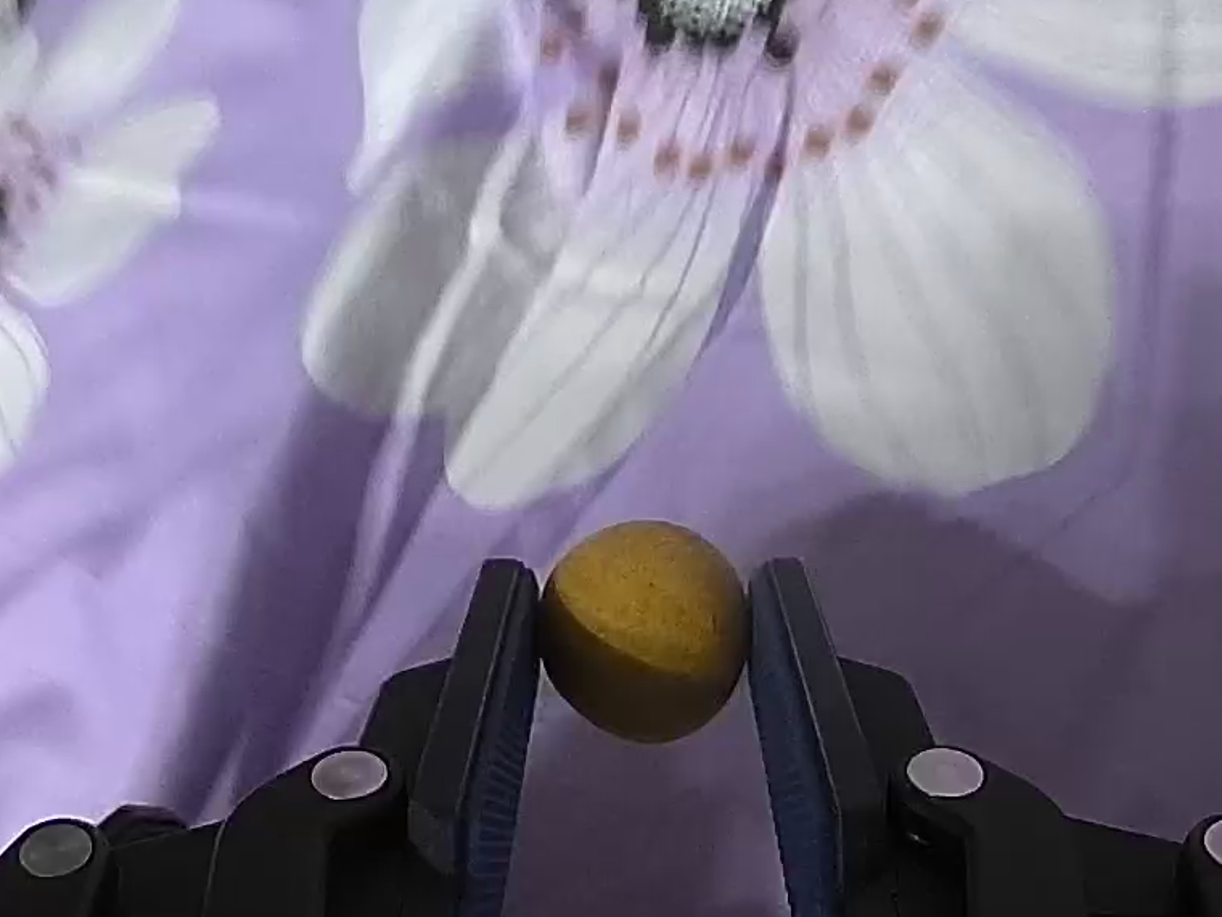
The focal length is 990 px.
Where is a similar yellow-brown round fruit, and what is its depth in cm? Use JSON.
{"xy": [645, 652], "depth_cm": 10.2}
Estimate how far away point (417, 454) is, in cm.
19.8
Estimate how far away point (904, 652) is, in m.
0.156
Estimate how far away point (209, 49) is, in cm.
30.3
